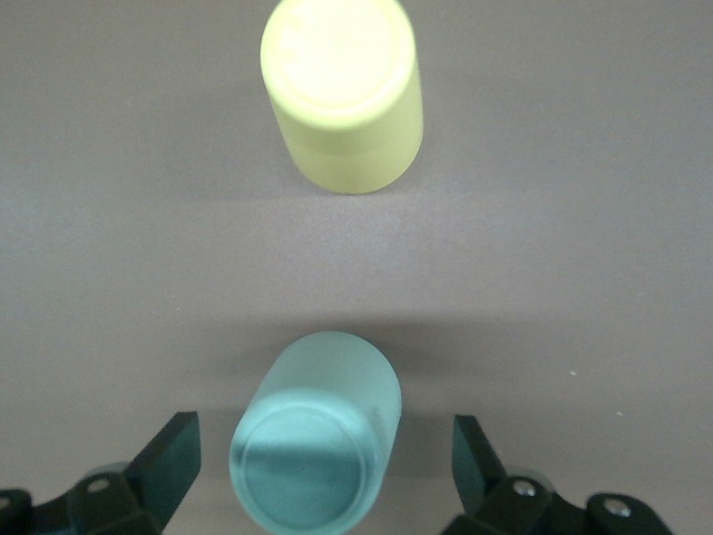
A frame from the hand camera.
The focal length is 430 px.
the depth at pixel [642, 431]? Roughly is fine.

It's roughly 22 cm from the lens.

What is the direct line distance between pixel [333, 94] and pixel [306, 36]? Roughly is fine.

My estimate is 2 cm.

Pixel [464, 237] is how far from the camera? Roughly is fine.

Its depth is about 23 cm.

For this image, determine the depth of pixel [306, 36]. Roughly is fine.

Somewhere near 15 cm.

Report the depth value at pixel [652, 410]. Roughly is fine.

Close to 22 cm.

